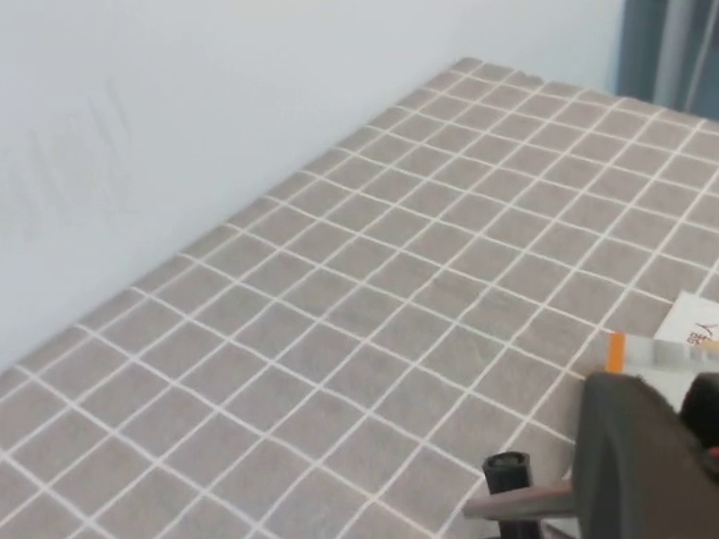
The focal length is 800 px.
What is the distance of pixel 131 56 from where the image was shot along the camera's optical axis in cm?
54.8

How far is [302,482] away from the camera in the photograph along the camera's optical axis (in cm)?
45.2

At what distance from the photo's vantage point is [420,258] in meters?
0.61

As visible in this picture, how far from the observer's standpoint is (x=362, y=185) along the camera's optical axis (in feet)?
2.29

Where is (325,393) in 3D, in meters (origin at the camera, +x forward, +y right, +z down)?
(0.505, -0.021, 0.078)

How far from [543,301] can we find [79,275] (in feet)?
1.08

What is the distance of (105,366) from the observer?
1.775ft

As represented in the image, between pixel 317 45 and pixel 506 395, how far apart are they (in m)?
0.36

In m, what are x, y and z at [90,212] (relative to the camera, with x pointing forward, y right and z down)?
(0.561, -0.188, -0.040)

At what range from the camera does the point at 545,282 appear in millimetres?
575

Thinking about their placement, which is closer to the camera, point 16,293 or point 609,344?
point 609,344

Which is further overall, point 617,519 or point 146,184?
point 146,184

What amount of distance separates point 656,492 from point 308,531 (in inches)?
14.63

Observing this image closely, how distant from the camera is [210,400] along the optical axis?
1.667 ft

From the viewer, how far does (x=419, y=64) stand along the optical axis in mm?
820

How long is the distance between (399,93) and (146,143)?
315mm

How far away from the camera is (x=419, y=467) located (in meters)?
0.45

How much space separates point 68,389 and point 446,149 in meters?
0.39

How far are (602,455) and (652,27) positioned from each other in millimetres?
1317

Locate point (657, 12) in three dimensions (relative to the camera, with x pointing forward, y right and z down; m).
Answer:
(1.271, 0.468, -0.404)

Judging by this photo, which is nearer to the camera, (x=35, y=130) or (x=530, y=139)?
(x=35, y=130)

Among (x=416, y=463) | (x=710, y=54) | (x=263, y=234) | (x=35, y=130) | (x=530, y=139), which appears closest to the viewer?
(x=416, y=463)

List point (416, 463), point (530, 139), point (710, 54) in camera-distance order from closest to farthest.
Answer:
1. point (416, 463)
2. point (530, 139)
3. point (710, 54)
